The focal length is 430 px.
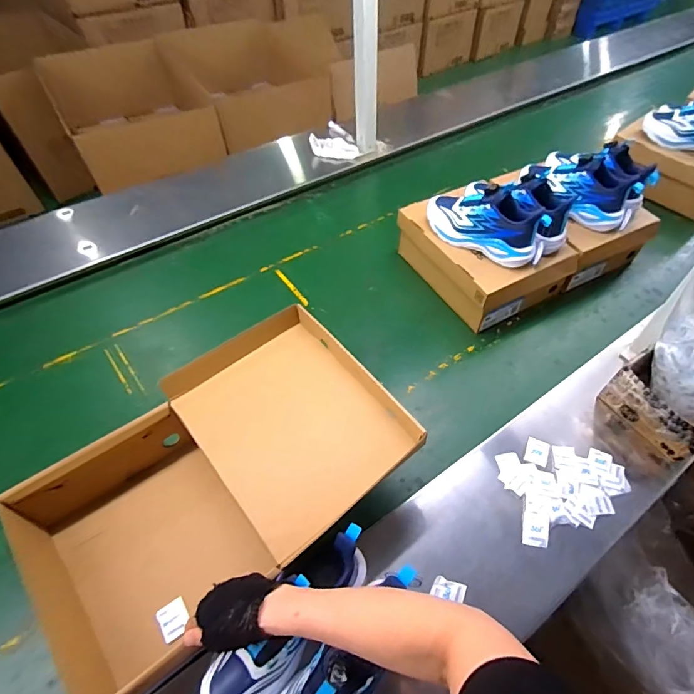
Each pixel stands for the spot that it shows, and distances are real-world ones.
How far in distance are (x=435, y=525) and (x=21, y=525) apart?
56.5 centimetres

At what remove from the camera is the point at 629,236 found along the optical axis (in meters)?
0.870

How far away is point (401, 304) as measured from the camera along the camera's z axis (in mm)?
919

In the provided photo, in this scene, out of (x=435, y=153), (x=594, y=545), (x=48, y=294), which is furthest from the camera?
(x=435, y=153)

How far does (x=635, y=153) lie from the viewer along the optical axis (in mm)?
1128

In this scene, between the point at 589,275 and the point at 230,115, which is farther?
the point at 230,115

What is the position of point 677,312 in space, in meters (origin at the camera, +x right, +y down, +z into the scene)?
(0.502, -0.052, 0.610)

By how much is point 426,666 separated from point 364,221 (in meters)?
0.974

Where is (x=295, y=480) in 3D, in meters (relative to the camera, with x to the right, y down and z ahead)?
(-0.070, 0.191, 0.596)

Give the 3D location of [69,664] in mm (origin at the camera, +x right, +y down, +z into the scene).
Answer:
(-348, 403, 537)

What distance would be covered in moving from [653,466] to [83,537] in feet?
2.967

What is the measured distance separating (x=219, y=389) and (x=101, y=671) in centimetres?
38.6

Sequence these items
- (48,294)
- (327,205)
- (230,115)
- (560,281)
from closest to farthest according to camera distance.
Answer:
(560,281), (48,294), (327,205), (230,115)

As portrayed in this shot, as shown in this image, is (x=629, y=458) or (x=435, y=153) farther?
(x=435, y=153)

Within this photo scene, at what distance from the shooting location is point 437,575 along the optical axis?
550 mm

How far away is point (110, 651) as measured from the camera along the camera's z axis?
0.544 m

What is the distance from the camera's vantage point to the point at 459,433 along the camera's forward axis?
726 millimetres

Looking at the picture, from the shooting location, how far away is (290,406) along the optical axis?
0.652 m

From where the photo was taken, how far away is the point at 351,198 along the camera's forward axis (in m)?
1.174

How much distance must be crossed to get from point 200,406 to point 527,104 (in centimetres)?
159.4

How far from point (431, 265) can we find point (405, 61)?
186.1 cm

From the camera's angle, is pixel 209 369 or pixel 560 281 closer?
pixel 209 369

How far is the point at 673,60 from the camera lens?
1787 mm
